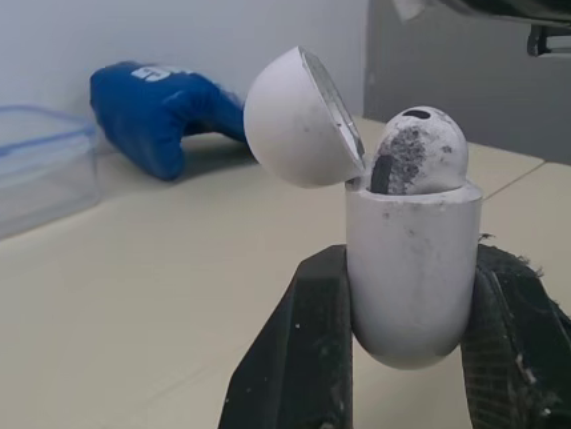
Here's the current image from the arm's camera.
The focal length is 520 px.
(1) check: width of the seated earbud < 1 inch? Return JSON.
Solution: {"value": true}
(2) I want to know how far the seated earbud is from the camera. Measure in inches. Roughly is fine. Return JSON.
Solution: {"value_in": 3}
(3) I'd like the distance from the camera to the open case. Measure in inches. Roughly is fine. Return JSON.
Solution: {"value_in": 3}
